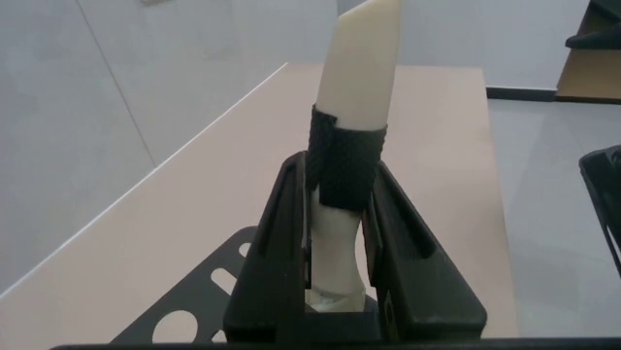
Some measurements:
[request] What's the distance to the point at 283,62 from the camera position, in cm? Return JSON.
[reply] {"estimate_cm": 105.3}
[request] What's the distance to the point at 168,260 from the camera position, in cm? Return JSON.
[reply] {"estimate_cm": 43.6}
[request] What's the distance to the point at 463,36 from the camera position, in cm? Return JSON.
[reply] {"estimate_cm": 217.2}
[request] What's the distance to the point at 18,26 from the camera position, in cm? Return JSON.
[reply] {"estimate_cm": 38.6}
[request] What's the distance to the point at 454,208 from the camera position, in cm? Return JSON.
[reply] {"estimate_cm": 48.1}
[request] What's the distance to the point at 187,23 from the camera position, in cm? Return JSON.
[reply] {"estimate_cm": 65.8}
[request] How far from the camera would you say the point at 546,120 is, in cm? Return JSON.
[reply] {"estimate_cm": 218.3}
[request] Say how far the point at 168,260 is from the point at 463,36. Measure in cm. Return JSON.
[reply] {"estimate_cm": 240.2}
